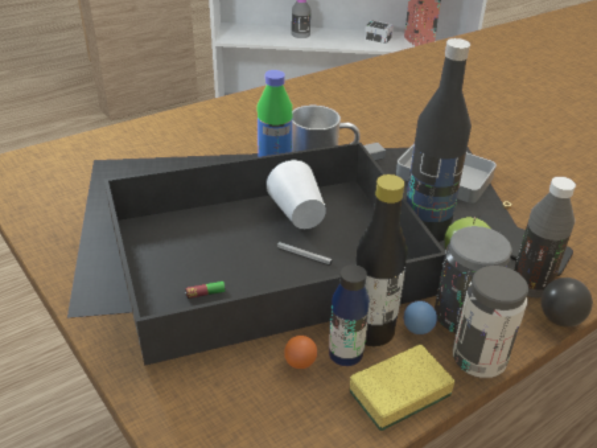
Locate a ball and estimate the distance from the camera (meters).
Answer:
[567,301], 0.847 meters

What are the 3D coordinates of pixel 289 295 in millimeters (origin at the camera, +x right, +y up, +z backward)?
(-10, -88, -837)

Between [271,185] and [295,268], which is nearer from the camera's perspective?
[295,268]

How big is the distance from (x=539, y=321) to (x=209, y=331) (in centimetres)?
43.9

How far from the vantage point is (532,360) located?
84.0cm

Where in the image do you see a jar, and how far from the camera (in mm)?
(490, 321), 754 mm

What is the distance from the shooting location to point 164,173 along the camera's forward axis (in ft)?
3.370

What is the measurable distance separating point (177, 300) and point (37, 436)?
2.644 feet

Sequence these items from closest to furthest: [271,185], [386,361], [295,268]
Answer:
[386,361]
[295,268]
[271,185]

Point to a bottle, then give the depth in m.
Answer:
(383,261), 0.772 m

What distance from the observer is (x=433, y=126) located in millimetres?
917

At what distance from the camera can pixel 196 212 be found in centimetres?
107.1

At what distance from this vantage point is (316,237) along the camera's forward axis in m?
1.027

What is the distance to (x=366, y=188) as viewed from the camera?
1111mm

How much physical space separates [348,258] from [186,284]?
231mm

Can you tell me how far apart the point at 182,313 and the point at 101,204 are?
36.1 centimetres

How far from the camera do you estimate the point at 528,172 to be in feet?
3.922

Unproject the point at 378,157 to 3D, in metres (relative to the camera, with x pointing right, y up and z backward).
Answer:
(0.143, 0.117, -1.210)

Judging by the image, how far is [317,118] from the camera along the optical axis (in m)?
1.216
